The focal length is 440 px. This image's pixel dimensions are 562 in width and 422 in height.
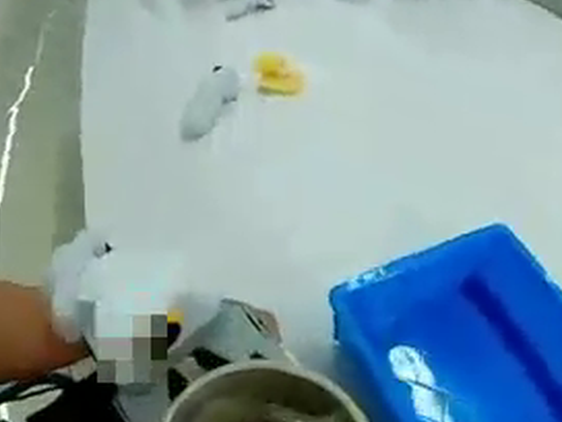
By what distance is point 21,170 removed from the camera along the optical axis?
74.00 inches

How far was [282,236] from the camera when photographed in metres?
0.438

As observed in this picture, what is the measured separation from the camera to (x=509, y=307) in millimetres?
340

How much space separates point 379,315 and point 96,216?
0.340 meters

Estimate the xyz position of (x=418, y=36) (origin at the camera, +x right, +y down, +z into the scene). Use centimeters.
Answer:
(25.1, -35.0, 77.6)

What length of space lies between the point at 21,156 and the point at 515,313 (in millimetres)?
2301

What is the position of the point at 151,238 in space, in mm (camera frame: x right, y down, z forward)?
(-138, 26, 450)

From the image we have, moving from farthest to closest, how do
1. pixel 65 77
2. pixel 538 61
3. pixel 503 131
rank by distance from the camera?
pixel 65 77
pixel 538 61
pixel 503 131

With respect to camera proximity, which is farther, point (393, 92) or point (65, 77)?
point (65, 77)

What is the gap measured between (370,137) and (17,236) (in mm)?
1618

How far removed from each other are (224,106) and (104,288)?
454 millimetres

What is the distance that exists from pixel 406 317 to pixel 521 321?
0.104 m

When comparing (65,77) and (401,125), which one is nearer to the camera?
(401,125)

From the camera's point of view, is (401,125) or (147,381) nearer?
(147,381)

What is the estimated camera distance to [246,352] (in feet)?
0.800

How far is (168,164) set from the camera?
1.743 ft

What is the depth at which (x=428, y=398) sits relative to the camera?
1.010 ft

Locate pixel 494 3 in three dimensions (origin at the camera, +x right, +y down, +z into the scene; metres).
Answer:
(0.535, -0.584, 0.977)

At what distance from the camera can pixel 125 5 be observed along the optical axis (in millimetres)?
1042

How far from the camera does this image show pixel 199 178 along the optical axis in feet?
1.664

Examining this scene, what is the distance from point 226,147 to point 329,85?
0.198 meters

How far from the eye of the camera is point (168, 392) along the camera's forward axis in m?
0.229

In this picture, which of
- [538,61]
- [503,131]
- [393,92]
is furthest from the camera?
[538,61]
